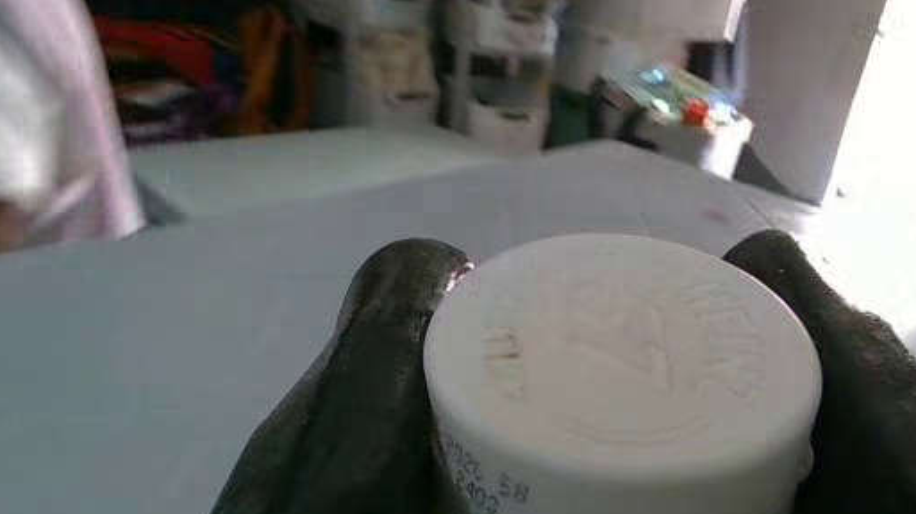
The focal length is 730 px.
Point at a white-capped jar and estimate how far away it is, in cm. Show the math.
Position in the image: (620, 418)
Opposite edges: (438, 430), (811, 430)
Apparent span = 811 - 438 = 373 px
True span ~ 3.1 cm
Distance from the camera = focal length * true span / apparent span = 730 * 3.1 / 373 = 6.1 cm
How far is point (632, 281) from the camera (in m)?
0.075
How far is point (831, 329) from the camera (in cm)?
7.0
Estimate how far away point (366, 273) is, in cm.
8.0
